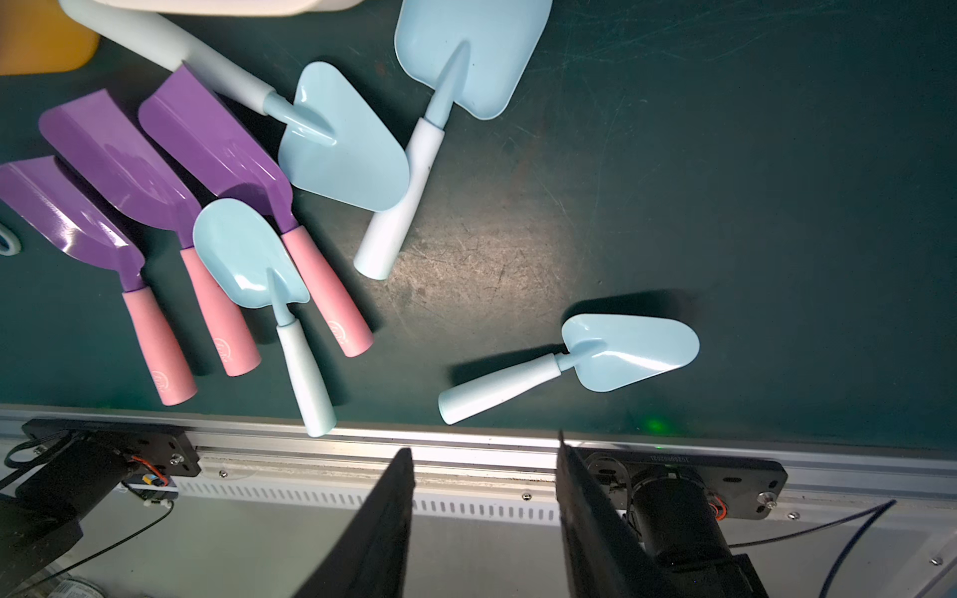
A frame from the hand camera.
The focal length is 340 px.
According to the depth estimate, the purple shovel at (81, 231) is 25.2 cm from the camera.
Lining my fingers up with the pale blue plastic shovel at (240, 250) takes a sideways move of 17.9 cm left.
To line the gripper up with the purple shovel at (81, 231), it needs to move 30.1 cm left.
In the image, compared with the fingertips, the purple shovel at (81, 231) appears higher.
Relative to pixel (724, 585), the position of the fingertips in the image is higher.
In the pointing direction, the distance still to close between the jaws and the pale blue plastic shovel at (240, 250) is 16.9 cm.
